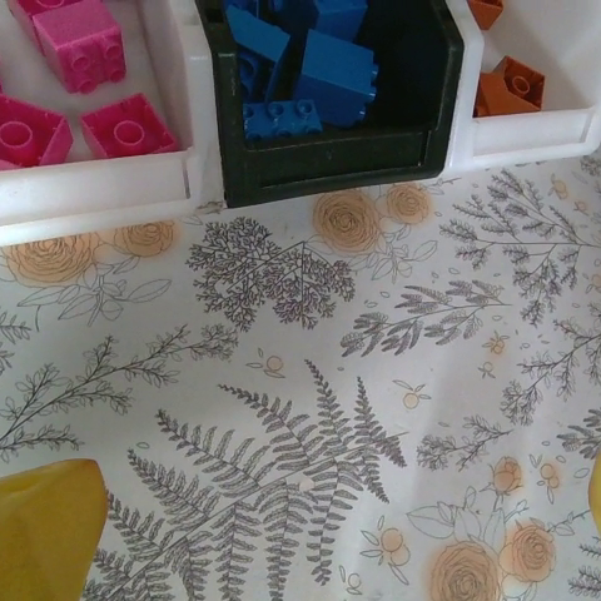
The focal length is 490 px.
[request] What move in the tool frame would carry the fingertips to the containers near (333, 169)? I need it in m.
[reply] It's 0.004 m left, 0.026 m up and 0.173 m forward.
